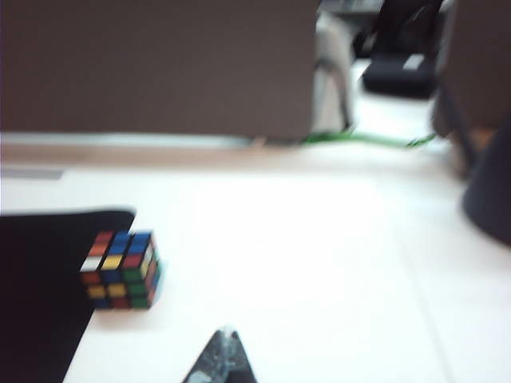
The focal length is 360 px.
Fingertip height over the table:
21.4 cm.
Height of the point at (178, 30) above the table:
20.8 cm.
